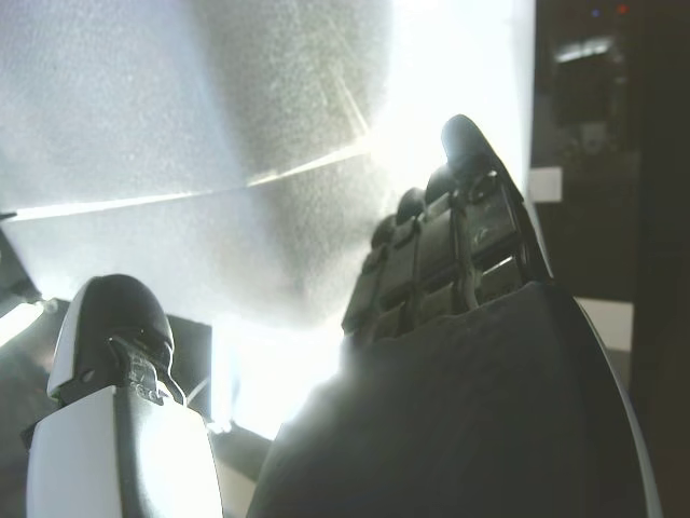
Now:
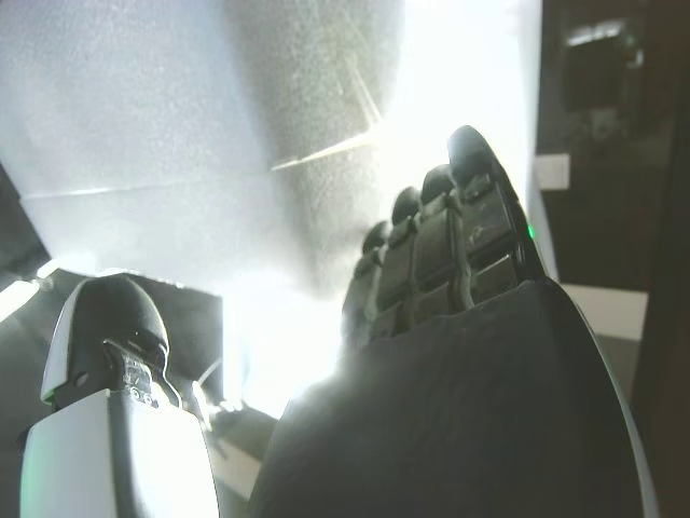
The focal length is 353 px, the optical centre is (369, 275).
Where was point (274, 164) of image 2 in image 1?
[251, 179]
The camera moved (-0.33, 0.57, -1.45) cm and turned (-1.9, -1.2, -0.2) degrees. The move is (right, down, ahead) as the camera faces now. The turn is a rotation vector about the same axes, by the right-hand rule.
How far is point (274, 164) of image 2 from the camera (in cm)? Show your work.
Same point in image 1: (251, 179)
Lens distortion: small
Without the rotation = (251, 179) rotated by (1.9, 1.2, 0.2) degrees = (258, 167)
Disparity in x = 258 - 274 = -16 px
Pixels from centre = 258 - 369 = -111 px
Depth = (focal length * move right - pixels from centre * move ahead) / disparity = (353 * (-0.33) - (-111) * (-1.45)) / (-16) = (-116.49 - 160.95) / (-16) = -277.44 / (-16) = 17.3 cm
